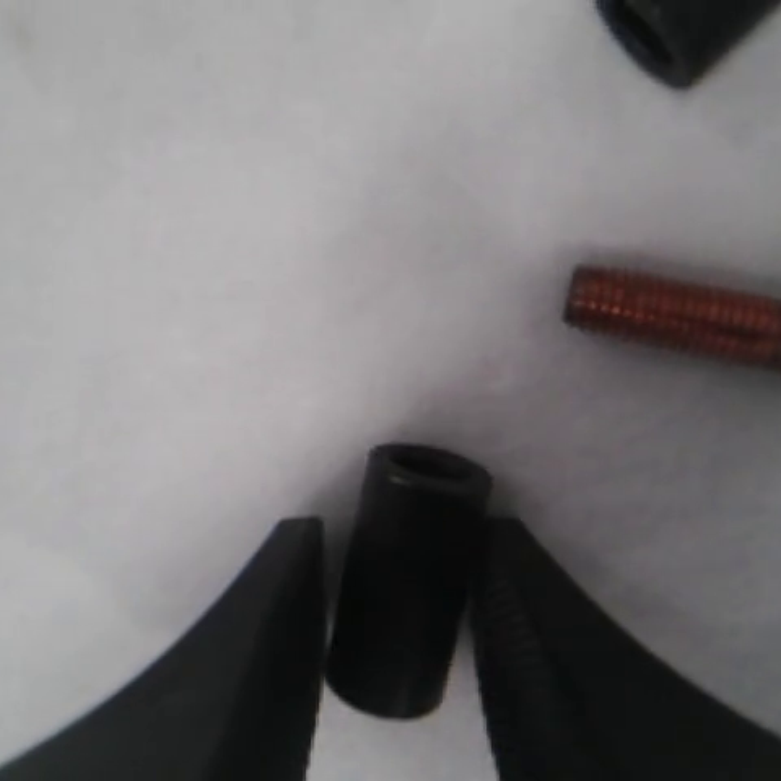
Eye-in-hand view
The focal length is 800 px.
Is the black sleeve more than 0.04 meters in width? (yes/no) no
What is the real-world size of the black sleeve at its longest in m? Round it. 0.04 meters
